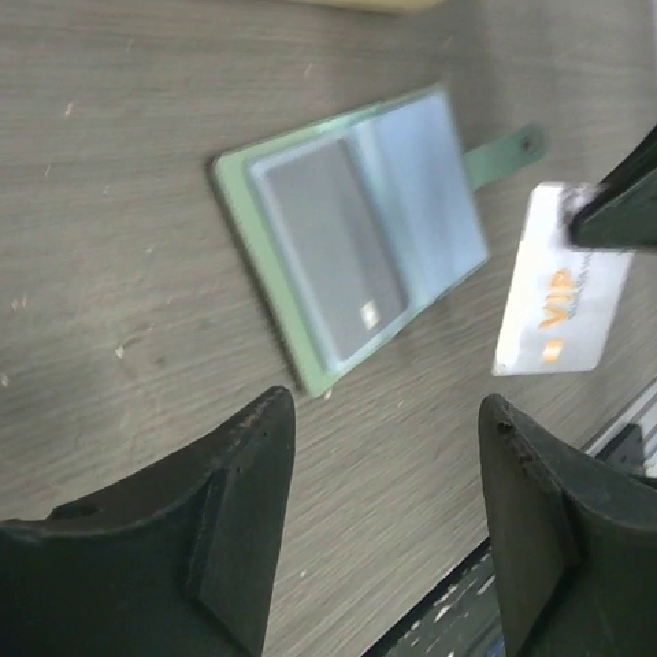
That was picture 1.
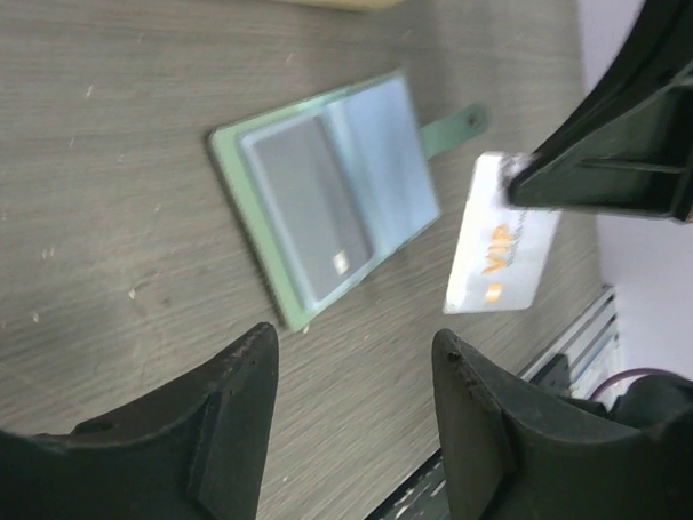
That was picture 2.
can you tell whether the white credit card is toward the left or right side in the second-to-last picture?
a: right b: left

a: right

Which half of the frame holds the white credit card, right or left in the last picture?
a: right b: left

a: right

